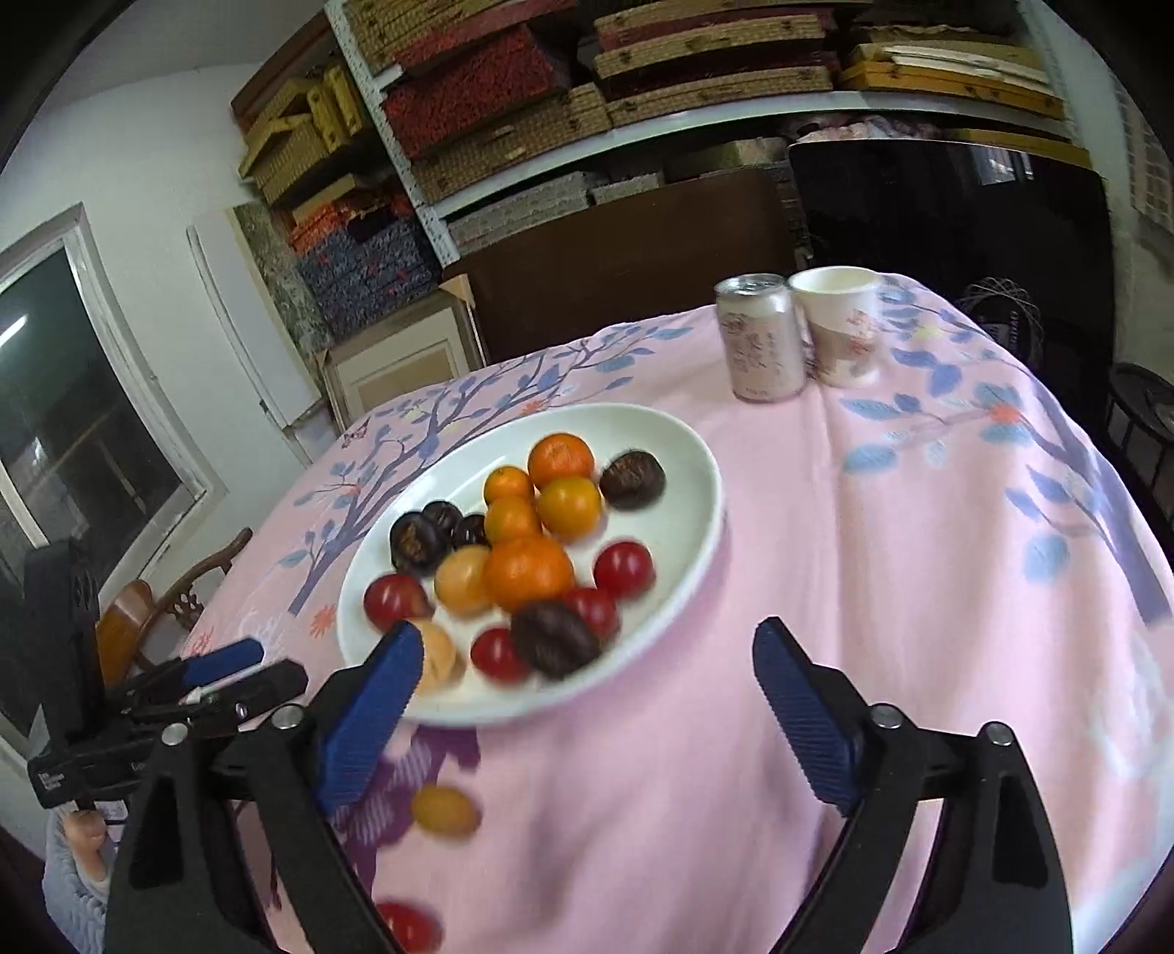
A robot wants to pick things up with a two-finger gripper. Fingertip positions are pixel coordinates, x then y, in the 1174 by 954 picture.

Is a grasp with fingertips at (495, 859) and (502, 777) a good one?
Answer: No

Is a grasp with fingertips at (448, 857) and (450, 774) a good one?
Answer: Yes

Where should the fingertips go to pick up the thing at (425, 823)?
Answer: [[449, 858], [457, 773]]

